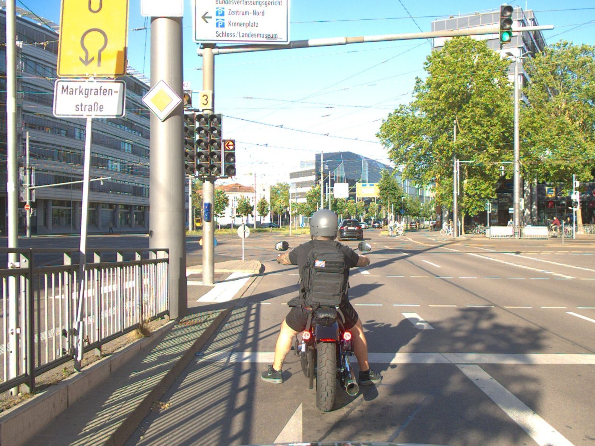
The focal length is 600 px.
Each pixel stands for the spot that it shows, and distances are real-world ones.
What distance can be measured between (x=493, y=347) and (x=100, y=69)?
5428 millimetres

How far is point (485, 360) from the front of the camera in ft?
21.9

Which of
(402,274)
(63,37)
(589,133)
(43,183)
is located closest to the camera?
(63,37)

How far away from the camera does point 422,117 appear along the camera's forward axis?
6116 centimetres

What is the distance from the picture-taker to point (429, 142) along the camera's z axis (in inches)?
2432

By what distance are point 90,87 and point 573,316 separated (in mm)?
8364

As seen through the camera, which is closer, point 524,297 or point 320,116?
point 524,297

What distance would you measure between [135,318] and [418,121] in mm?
57850

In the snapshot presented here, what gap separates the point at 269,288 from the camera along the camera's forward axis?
13.3 metres

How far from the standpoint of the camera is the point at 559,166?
59.5 m

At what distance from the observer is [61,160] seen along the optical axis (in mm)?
79098

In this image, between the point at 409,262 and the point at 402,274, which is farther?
the point at 409,262

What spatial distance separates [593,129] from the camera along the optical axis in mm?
64691

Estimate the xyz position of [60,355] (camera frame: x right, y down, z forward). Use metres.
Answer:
(-1.86, 0.99, 4.79)

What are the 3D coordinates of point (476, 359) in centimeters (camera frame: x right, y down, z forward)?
(203, 147, 673)

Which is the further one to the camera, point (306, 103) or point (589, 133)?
point (589, 133)

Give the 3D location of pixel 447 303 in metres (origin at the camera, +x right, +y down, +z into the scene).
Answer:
(2.83, 1.44, 11.22)

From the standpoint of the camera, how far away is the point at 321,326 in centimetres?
492

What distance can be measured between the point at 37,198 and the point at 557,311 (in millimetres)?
74188

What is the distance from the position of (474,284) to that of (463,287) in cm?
99

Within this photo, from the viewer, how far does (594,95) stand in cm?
6027

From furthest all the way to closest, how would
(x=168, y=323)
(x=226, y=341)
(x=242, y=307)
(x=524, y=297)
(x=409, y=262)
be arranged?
(x=409, y=262)
(x=524, y=297)
(x=242, y=307)
(x=168, y=323)
(x=226, y=341)

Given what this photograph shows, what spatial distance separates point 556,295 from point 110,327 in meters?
10.2
